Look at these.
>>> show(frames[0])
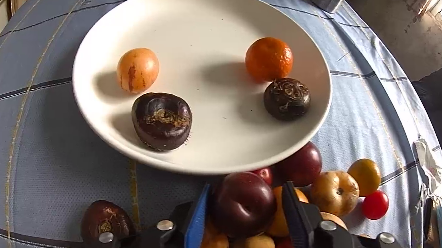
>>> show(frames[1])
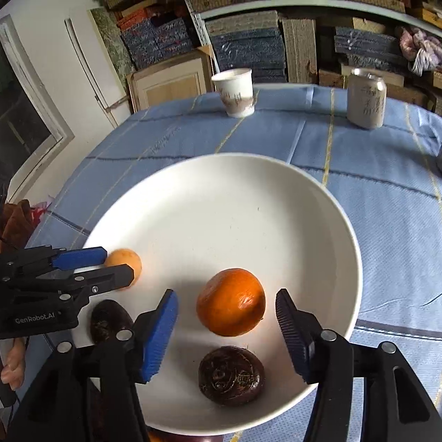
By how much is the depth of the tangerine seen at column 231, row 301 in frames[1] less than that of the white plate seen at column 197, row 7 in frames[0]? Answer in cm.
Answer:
10.6 centimeters
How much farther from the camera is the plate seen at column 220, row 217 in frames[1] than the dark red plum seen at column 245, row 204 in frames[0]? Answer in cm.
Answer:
10.9 centimeters
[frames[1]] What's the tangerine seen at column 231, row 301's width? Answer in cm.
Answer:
approximately 4.3 centimeters
